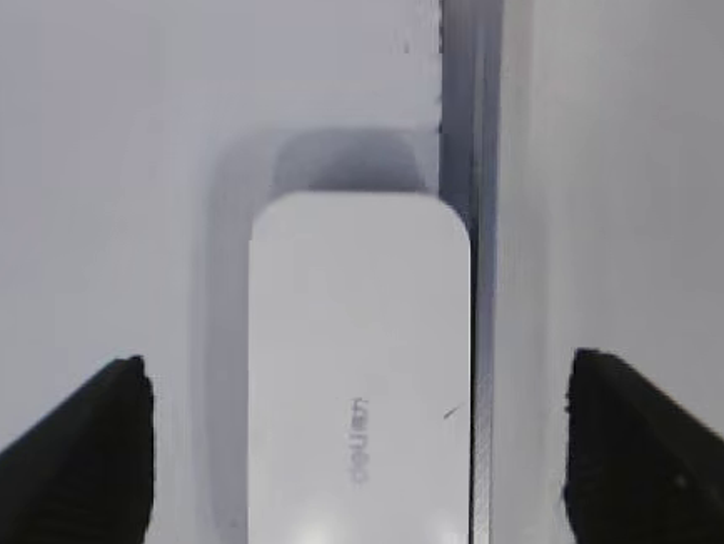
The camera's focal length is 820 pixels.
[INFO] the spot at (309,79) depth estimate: 9 inches
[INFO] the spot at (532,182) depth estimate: 9 inches
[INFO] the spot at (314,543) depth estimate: 9 inches
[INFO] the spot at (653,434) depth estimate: 4 inches
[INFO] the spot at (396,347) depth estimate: 9 inches
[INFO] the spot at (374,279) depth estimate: 8 inches
